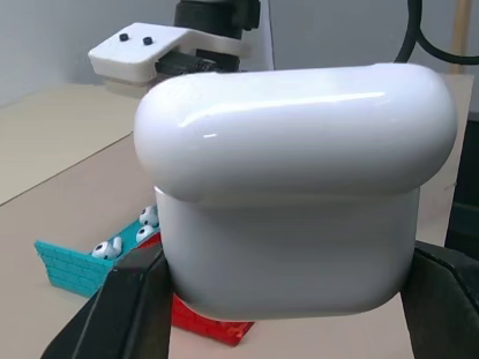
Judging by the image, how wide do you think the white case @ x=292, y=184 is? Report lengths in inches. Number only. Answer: 1.8
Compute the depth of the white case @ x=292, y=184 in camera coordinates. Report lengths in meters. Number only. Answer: 0.070
